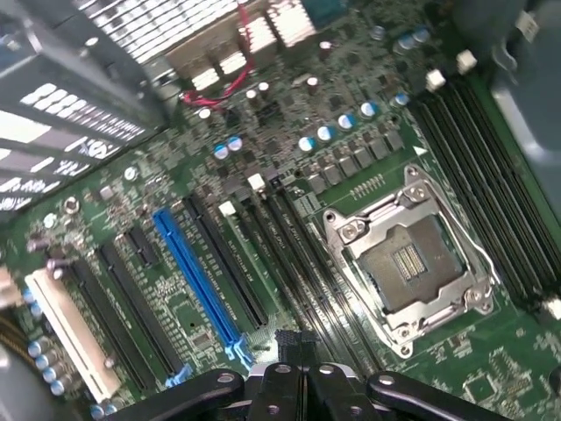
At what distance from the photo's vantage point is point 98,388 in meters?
0.202

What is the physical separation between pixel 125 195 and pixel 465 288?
214mm

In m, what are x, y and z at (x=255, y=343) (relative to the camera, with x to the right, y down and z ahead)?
(-0.015, 0.080, 0.214)

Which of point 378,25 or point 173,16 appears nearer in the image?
point 173,16

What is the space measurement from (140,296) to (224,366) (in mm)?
68

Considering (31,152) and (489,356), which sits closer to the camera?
(31,152)

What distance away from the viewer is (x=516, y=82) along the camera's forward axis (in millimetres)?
188

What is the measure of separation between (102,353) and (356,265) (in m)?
0.166

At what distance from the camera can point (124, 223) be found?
0.697 feet

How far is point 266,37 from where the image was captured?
179 millimetres

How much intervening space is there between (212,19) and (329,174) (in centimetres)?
10.1

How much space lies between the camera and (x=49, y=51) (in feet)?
0.349

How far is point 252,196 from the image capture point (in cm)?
20.6

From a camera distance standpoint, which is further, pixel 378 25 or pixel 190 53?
pixel 378 25

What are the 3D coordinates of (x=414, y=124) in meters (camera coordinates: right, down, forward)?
(0.081, -0.054, 0.207)

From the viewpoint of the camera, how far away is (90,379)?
0.202m

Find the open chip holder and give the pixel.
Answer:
(408, 259)

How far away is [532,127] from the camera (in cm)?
19.6
